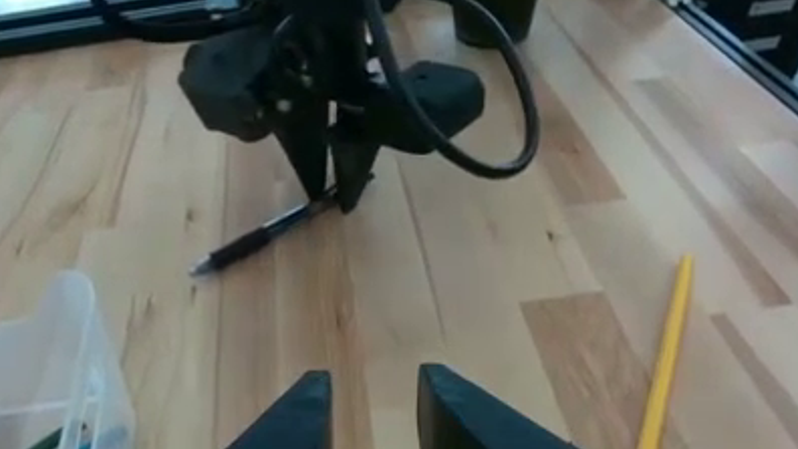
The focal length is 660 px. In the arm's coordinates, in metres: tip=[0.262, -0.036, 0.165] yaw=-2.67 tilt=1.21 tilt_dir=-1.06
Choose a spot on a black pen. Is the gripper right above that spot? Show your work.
Black pen: at (256, 238)
Where the gripper would land: below the image
Gap right in the image ≈ -0.061 m
Gap up in the image ≈ 0.259 m
Image right, in the arm's axes = (cos(yaw), sin(yaw)) = (cos(-2.67), sin(-2.67)) = (-0.891, -0.454)
Image up, in the arm's axes = (-sin(yaw), cos(yaw)) = (0.454, -0.891)
Move = gap right × image right + gap up × image up = -0.061 × (-0.891, -0.454) + 0.259 × (0.454, -0.891) = (0.172, -0.203) m
Goal = tip + move = (0.262, -0.036) + (0.172, -0.203) = (0.434, -0.239) m
Length of the move = √(0.172² + (-0.203)²) = 0.266 m
Lined up (within 0.02 m)? 0.266 ≥ 0.02, so no
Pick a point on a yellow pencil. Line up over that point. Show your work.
Yellow pencil: at (670, 349)
Where the gripper would land: below the image
Gap right in the image ≈ 0.148 m
Gap up in the image ≈ 0.148 m
Image right, in the arm's axes = (cos(yaw), sin(yaw)) = (cos(-2.67), sin(-2.67)) = (-0.891, -0.454)
Image up, in the arm's axes = (-sin(yaw), cos(yaw)) = (0.454, -0.891)
Move = gap right × image right + gap up × image up = 0.148 × (-0.891, -0.454) + 0.148 × (0.454, -0.891) = (-0.065, -0.199) m
Goal = tip + move = (0.262, -0.036) + (-0.065, -0.199) = (0.197, -0.235) m
Length of the move = √((-0.065)² + (-0.199)²) = 0.209 m
Lined up to begin with (within 0.02 m)? 0.209 ≥ 0.02, so no
